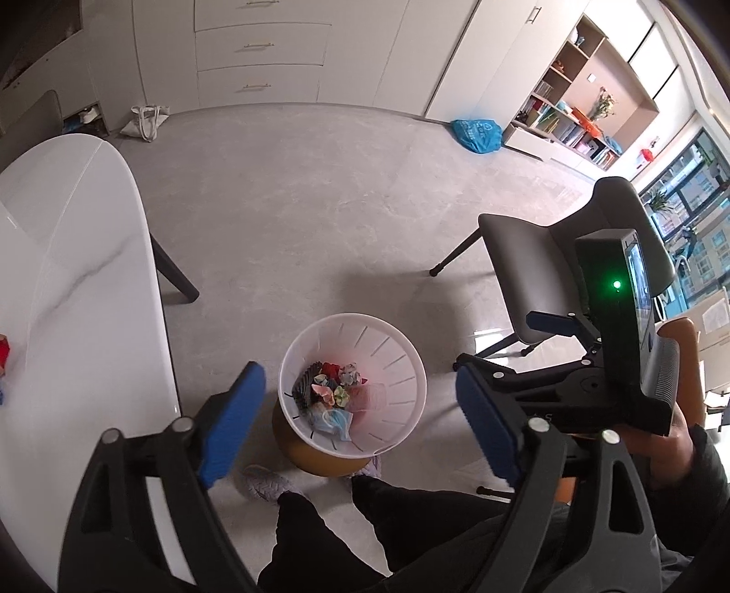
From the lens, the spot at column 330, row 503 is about 0.76 m away.
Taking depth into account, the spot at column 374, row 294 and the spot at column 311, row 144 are 0.95 m apart.
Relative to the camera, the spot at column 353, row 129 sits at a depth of 1.53 m.
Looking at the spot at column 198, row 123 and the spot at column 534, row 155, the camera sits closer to the spot at column 198, row 123.
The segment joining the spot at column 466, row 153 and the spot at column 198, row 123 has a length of 1.84 m.
